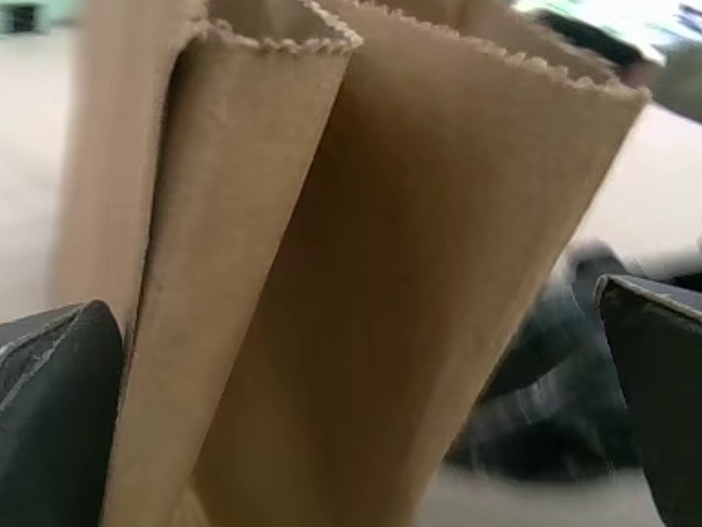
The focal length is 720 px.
Find the distance between the spot at (505, 119) and the camera. I need it in metres.

0.077 m

Find the distance between the spot at (434, 345) and the camera. I need it in metres.

0.092 m

Find the distance between the spot at (256, 259) and the camera. I need it in metres.

0.080 m

Find the distance between the spot at (684, 301) and the camera. I need it in metres.

0.084 m

